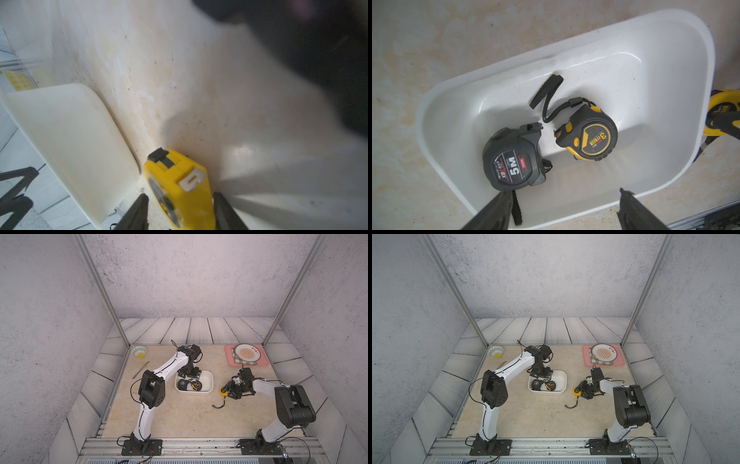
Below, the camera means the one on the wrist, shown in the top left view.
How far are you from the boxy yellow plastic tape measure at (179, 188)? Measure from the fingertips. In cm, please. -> The boxy yellow plastic tape measure at (179, 188) is 3.4 centimetres away.
